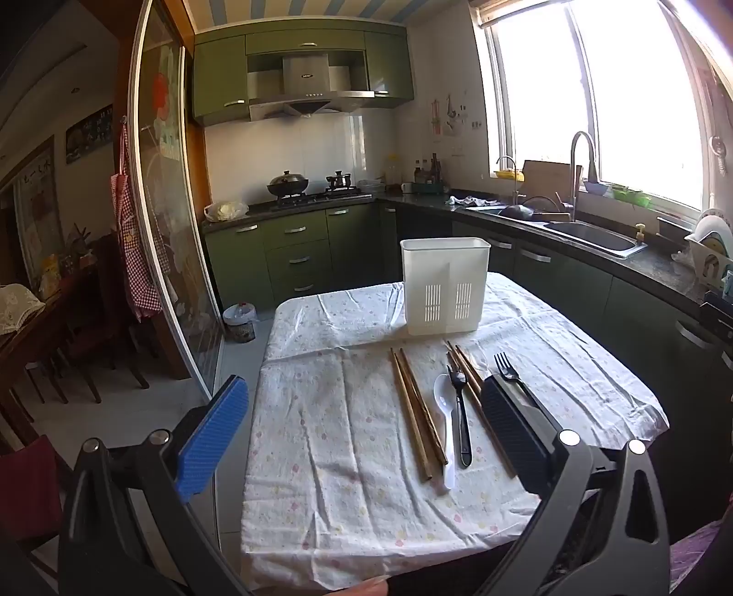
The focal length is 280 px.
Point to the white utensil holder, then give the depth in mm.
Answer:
(445, 286), 446 mm

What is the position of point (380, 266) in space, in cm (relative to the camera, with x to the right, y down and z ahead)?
(12.7, -27.2, 225.6)

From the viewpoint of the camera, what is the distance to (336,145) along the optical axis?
2248mm

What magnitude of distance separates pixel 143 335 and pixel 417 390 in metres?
2.18

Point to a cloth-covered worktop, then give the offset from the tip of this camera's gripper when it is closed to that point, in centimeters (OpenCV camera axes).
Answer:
(348, 458), offset (-1.7, 14.1, 14.8)

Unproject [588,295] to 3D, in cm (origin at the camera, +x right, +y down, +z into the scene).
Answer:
(66.8, -1.6, 64.8)

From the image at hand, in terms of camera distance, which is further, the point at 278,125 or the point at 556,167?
the point at 278,125

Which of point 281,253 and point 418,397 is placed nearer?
point 418,397

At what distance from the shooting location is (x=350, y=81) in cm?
198.7

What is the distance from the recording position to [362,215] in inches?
79.38

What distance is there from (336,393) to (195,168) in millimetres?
2055

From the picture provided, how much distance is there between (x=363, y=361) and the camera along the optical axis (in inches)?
17.28

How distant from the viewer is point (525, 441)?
0.223ft

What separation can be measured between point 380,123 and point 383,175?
1.756ft

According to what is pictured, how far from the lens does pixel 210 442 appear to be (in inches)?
2.93

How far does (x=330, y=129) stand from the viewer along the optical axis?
2167mm

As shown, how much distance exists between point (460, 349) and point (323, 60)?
2352 mm

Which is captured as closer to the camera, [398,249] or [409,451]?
[409,451]

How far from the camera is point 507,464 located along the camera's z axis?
0.796ft

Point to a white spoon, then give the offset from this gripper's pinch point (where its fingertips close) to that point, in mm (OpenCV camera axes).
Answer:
(446, 409), offset (106, 105, 202)
